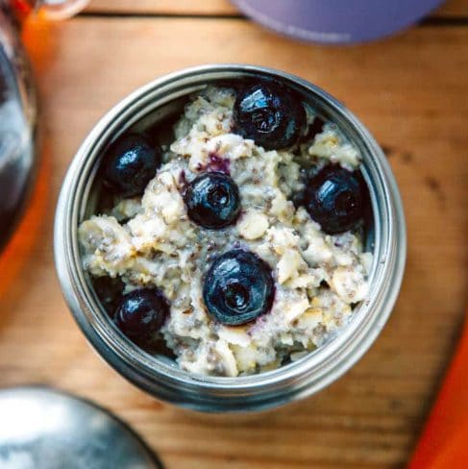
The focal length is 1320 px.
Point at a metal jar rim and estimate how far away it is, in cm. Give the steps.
Location: (244, 384)
Endpoints: (60, 194), (382, 324)
Size in pixels = √((382 − 60)² + (324 − 194)²) = 347 px
Actual size ≈ 7.6 cm
Distance = focal length × actual size / size in pixels = 1320 × 7.6 / 347 = 28.9 cm
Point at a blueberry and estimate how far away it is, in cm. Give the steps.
Location: (238, 287)
Endpoints: (222, 323), (254, 254)
Size in pixels = √((254 − 222)² + (323 − 254)²) = 76 px
Actual size ≈ 1.6 cm
Distance = focal length × actual size / size in pixels = 1320 × 1.6 / 76 = 27.8 cm
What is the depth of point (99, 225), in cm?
29.0
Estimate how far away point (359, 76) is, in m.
0.34
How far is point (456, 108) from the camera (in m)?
0.34
